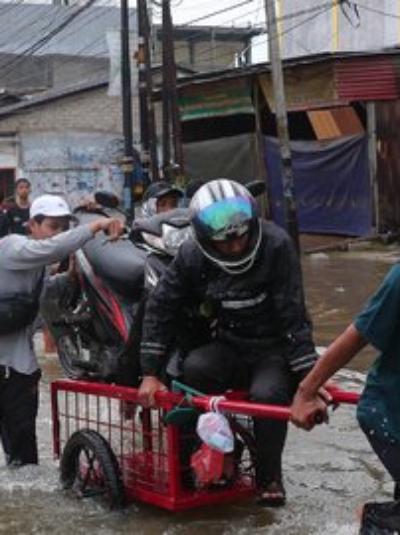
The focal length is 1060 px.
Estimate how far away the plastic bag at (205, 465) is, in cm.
446.5
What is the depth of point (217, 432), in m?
4.145
